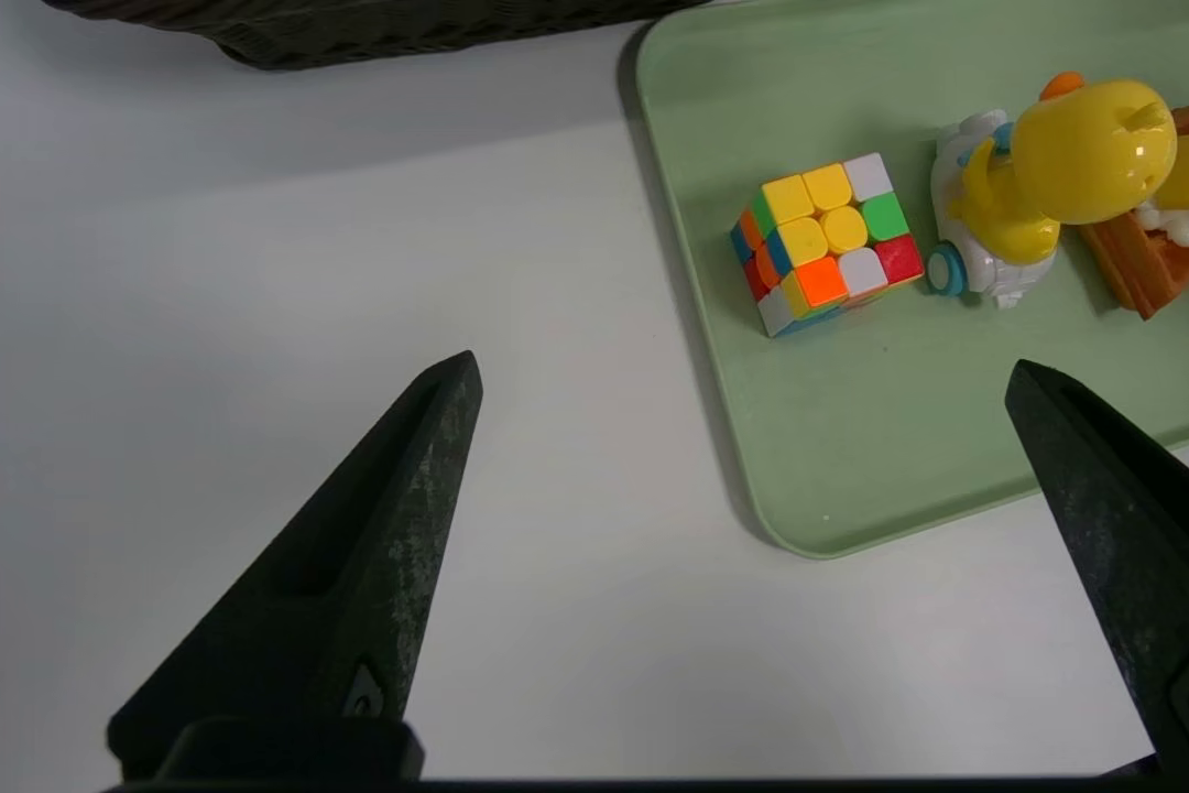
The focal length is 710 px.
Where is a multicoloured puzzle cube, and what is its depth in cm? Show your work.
Location: (822, 240)
Edge pixels: (797, 174), (849, 308)
Apparent size = sqrt((849 - 797)^2 + (308 - 174)^2) = 144 px
Physical size ≈ 5.8 cm
Depth = focal length * physical size / apparent size = 710 * 5.8 / 144 = 28.6 cm
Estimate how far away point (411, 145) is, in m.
0.323
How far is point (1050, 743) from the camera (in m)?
0.339
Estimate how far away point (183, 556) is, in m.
0.285
